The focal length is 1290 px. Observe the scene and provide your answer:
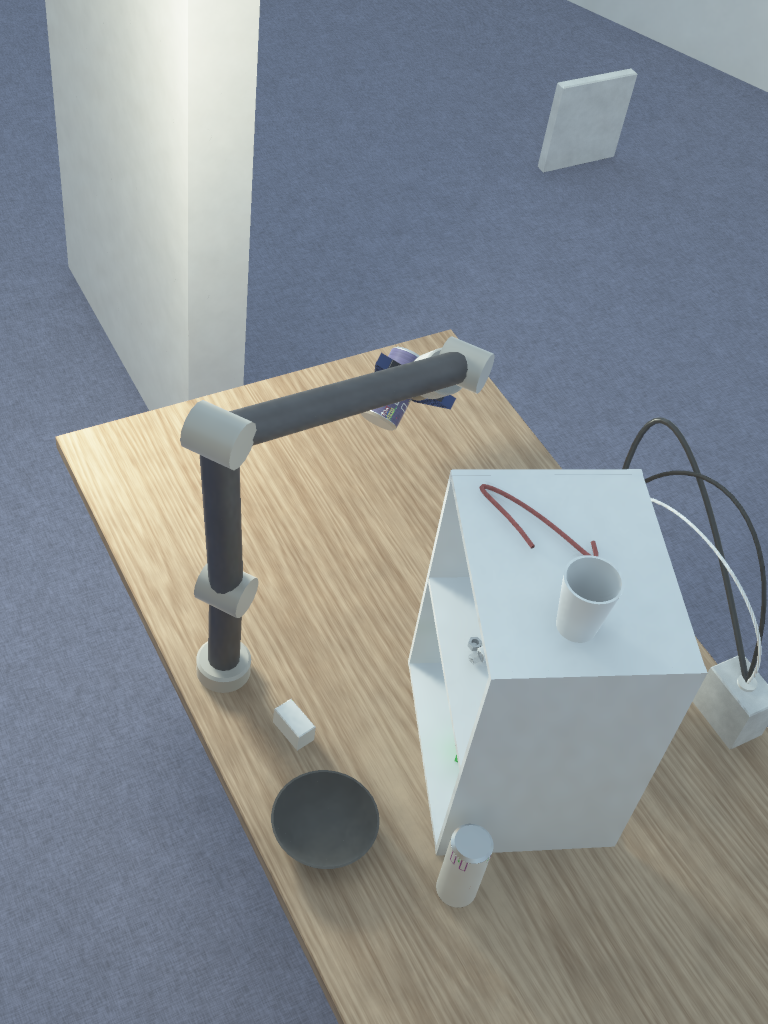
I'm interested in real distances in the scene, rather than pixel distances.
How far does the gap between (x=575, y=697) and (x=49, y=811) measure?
1461 mm

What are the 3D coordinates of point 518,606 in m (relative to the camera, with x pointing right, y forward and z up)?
(0.153, 1.462, -0.107)

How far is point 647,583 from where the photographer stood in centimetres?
150.6

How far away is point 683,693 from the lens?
4.781 feet

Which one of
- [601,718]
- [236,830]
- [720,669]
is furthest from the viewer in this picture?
[236,830]

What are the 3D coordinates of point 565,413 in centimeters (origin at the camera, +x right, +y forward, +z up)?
(48.9, 347.0, 26.6)

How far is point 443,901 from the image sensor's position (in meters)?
1.656

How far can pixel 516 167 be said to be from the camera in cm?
422.1

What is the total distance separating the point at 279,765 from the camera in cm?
176.5

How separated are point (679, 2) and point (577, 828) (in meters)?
3.914

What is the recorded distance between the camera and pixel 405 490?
2.128 meters

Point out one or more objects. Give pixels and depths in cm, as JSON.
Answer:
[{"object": "block", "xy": [294, 724], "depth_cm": 176.8}, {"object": "can", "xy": [464, 865], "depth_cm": 156.7}]

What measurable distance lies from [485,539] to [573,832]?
0.446 meters

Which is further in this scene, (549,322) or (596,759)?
(549,322)

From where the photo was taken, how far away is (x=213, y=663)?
1808mm

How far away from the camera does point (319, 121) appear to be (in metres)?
4.267

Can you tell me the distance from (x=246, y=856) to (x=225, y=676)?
0.848 m
